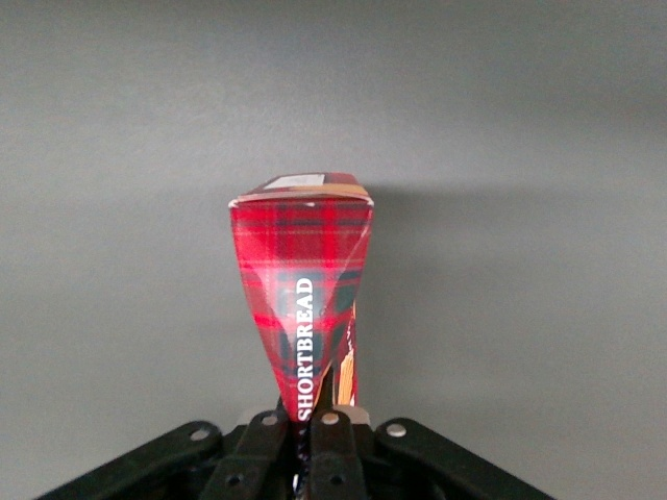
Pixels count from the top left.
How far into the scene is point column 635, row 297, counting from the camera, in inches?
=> approx. 13.4 in
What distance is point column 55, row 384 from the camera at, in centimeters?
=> approx. 35.9 cm
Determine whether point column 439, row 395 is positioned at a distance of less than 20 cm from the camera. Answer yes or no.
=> no
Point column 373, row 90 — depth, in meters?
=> approx. 0.297 m
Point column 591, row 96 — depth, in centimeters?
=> approx. 29.9 cm
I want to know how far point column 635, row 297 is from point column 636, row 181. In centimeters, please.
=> approx. 9.8 cm
